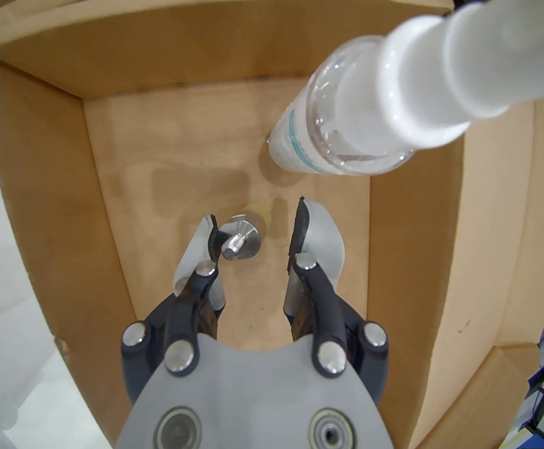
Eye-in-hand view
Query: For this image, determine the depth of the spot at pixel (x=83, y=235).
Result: The depth is 4.8 in.
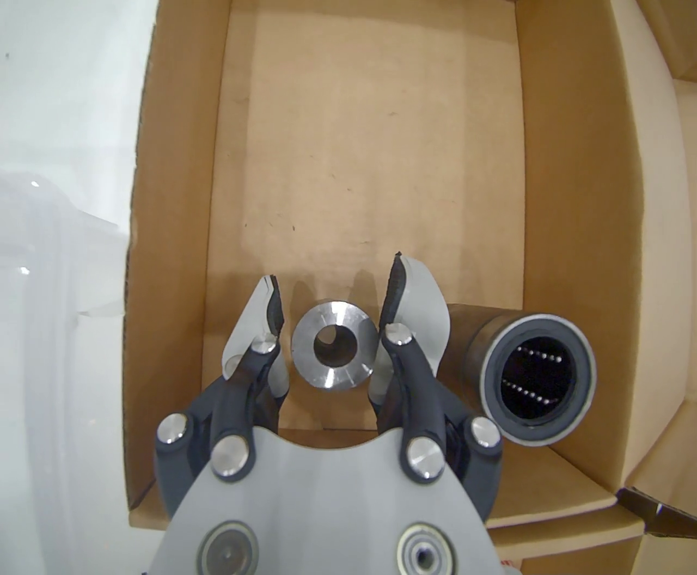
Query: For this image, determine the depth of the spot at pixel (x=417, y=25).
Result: The depth is 6.4 in.
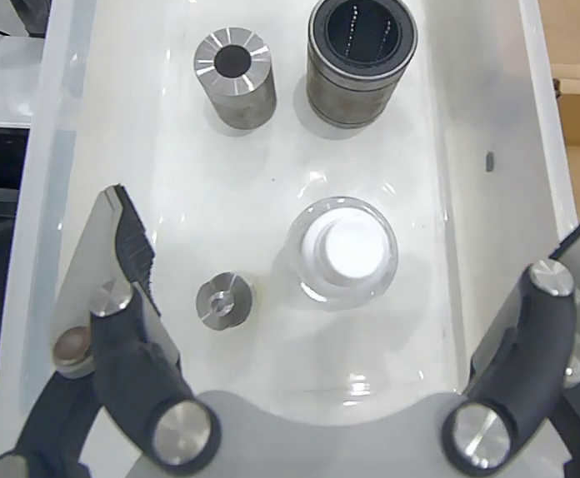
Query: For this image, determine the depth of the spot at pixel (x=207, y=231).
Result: The depth is 9.4 in.
